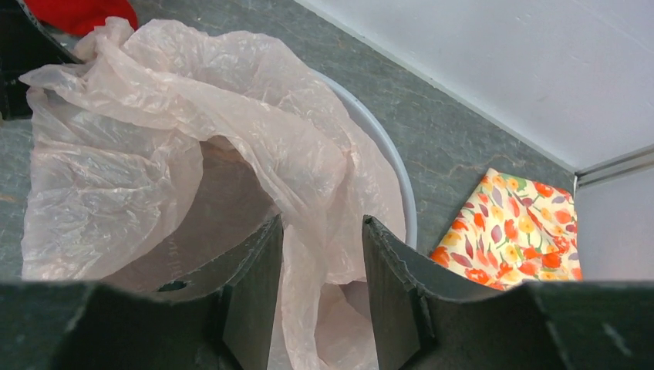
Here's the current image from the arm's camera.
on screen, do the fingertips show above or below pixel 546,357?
Above

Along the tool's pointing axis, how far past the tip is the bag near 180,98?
3.0 inches

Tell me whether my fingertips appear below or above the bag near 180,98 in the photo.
Below

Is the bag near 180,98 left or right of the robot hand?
Left

